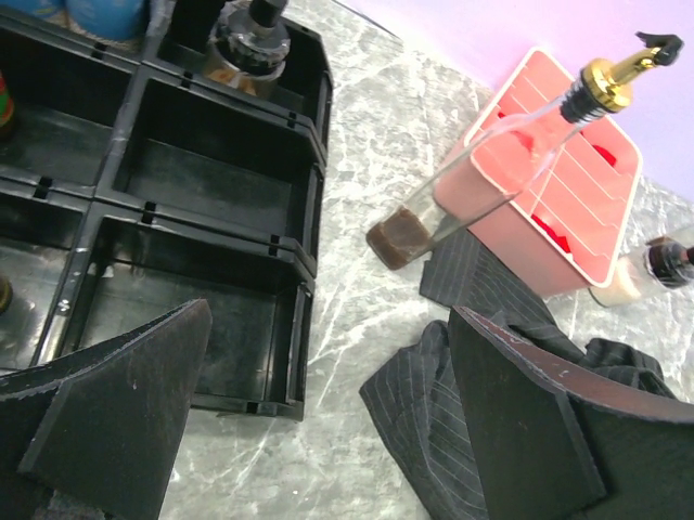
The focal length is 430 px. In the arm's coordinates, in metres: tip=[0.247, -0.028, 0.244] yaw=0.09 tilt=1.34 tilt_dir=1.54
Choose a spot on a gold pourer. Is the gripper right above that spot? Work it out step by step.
Gold pourer: pixel (608, 80)
Going straight down, the gripper lands at: (211, 390)
Gap right in the image ~ 0.159 m
Gap up in the image ~ 0.156 m
Image right, in the arm's axes = (cos(yaw), sin(yaw)) = (cos(0.09), sin(0.09)) = (0.996, 0.090)
Image up, in the arm's axes = (-sin(yaw), cos(yaw)) = (-0.090, 0.996)
Move = gap right * image right + gap up * image up = 0.159 * (0.996, 0.090) + 0.156 * (-0.090, 0.996) = (0.144, 0.170) m
Target = tip + move = (0.247, -0.028) + (0.144, 0.170) = (0.391, 0.142) m
Length of the move = sqrt(0.144**2 + 0.170**2) = 0.223 m
Lined up (within 0.02 m)? 0.223 >= 0.02, so no
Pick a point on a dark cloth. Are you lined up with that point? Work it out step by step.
Dark cloth: pixel (410, 398)
Going straight down, the gripper lands at: (211, 390)
Gap right in the image ~ 0.159 m
Gap up in the image ~ 0.000 m
Image right, in the arm's axes = (cos(yaw), sin(yaw)) = (cos(0.09), sin(0.09)) = (0.996, 0.090)
Image up, in the arm's axes = (-sin(yaw), cos(yaw)) = (-0.090, 0.996)
Move = gap right * image right + gap up * image up = 0.159 * (0.996, 0.090) + 0.000 * (-0.090, 0.996) = (0.158, 0.014) m
Target = tip + move = (0.247, -0.028) + (0.158, 0.014) = (0.405, -0.014) m
Length of the move = sqrt(0.158**2 + 0.014**2) = 0.159 m
Lined up (within 0.02 m)? 0.159 >= 0.02, so no
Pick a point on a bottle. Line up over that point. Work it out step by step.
Bottle: pixel (459, 195)
Going straight down, the gripper lands at: (211, 390)
Gap right in the image ~ 0.146 m
Gap up in the image ~ 0.143 m
Image right, in the arm's axes = (cos(yaw), sin(yaw)) = (cos(0.09), sin(0.09)) = (0.996, 0.090)
Image up, in the arm's axes = (-sin(yaw), cos(yaw)) = (-0.090, 0.996)
Move = gap right * image right + gap up * image up = 0.146 * (0.996, 0.090) + 0.143 * (-0.090, 0.996) = (0.133, 0.156) m
Target = tip + move = (0.247, -0.028) + (0.133, 0.156) = (0.380, 0.128) m
Length of the move = sqrt(0.133**2 + 0.156**2) = 0.205 m
Lined up before moving (within 0.02 m)? 0.205 >= 0.02, so no
